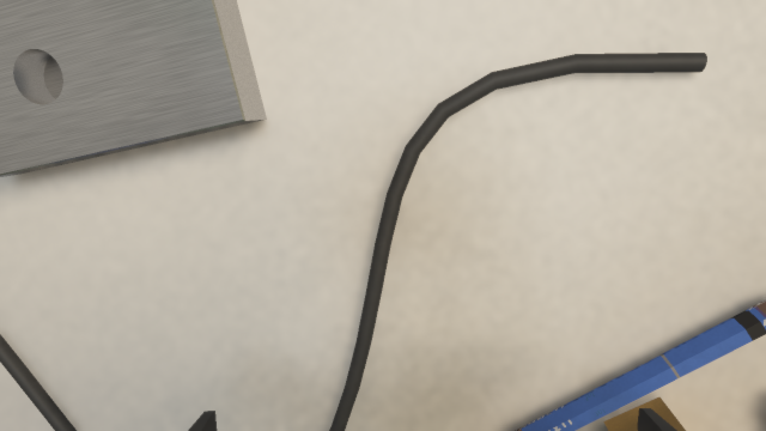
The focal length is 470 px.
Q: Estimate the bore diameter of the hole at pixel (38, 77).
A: ~16 millimeters
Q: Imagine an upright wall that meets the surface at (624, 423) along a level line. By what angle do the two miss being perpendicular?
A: ~90°
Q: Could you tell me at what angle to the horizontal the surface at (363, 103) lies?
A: ~0°
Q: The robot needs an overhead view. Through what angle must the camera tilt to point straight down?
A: ~14°
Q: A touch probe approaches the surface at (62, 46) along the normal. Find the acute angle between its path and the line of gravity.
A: ~0°
